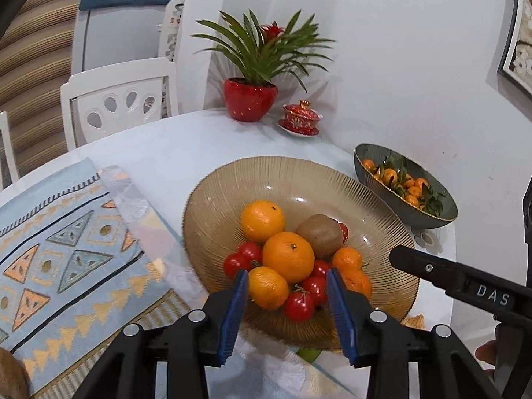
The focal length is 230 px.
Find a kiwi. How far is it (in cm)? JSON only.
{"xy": [319, 229], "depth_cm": 27.0}
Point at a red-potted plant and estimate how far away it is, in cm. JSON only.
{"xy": [264, 52], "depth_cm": 44.4}
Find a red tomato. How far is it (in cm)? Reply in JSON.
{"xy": [299, 306], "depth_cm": 20.2}
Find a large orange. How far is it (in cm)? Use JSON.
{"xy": [268, 288], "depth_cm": 19.7}
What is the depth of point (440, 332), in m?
0.061
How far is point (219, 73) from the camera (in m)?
0.568
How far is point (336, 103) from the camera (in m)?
0.569
